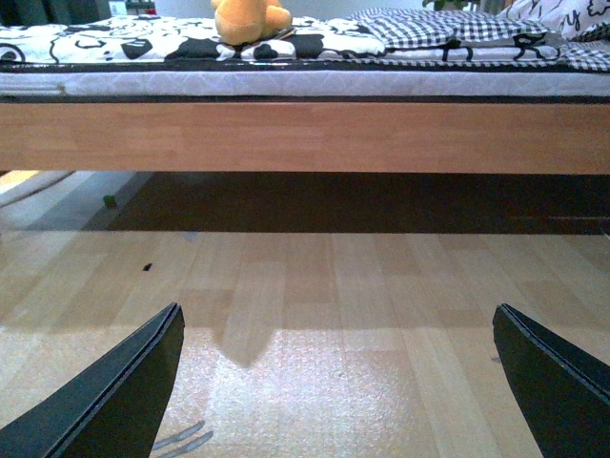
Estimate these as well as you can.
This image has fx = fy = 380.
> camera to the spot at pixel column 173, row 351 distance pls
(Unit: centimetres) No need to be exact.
around 9 cm
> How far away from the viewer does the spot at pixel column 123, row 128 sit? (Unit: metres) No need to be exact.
around 0.90 m
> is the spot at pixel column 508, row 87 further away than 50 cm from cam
yes
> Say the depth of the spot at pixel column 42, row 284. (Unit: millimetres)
around 974 mm
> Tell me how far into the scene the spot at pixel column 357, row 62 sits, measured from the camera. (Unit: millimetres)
around 913 mm
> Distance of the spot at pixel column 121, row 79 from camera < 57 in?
yes
